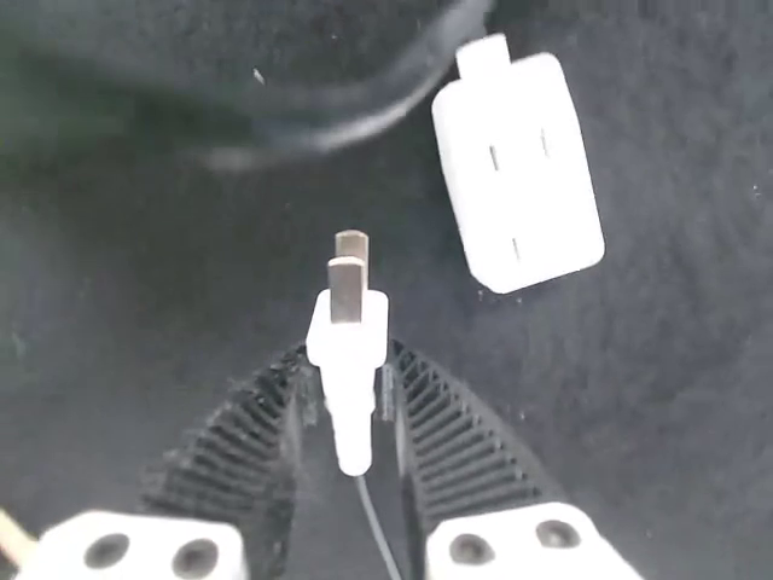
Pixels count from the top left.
> Please, the length of the white plug at <513, 162>? Tell me briefly.
It measures roughly 5.5 centimeters.
> How wide must the gripper open to fit around the white plug at <513, 162>? Tell me briefly.
I'd put it at 3.0 centimeters.
